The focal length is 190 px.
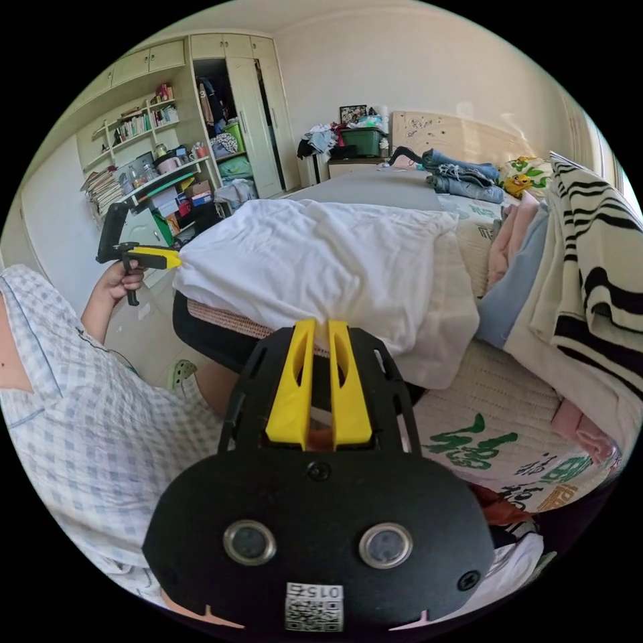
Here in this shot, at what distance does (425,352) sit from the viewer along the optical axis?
134mm

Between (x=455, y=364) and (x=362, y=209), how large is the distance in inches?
11.87

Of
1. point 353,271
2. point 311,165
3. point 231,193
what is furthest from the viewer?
point 311,165

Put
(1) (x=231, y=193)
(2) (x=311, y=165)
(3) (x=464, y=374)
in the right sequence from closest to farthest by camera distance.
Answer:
(3) (x=464, y=374) < (1) (x=231, y=193) < (2) (x=311, y=165)

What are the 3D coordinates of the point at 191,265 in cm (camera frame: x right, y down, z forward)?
(-19.1, -9.1, 23.1)

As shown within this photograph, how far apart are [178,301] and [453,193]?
33.00 inches

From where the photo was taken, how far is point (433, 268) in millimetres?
172

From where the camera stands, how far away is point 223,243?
10.29 inches

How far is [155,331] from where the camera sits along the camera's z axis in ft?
3.175

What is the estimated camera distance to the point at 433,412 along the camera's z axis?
147mm

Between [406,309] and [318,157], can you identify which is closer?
[406,309]

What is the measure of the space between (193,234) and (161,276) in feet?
2.818

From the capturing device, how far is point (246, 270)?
209 millimetres

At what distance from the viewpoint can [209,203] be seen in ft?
4.908

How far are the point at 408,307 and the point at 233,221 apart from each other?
349 millimetres

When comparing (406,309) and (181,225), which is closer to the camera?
(406,309)

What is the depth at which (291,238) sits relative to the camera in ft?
0.783

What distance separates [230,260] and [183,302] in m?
0.133

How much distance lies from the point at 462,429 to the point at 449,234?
257 mm

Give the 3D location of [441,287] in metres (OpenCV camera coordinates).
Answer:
(0.113, -0.037, 0.152)

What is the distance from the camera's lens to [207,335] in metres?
0.227

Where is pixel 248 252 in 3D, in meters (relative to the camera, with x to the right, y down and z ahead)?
(-0.098, -0.102, 0.234)

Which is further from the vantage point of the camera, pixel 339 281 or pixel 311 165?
pixel 311 165
